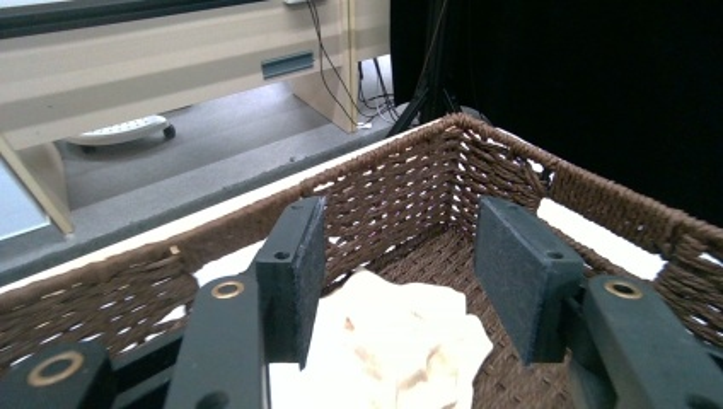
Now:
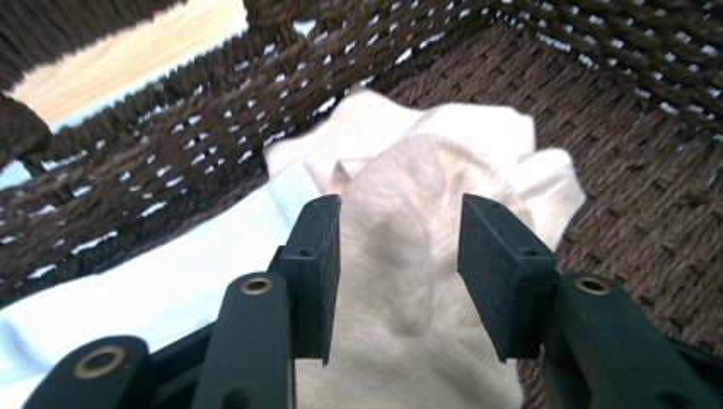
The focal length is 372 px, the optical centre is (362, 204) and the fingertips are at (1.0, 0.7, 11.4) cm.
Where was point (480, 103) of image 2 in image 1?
[434, 282]
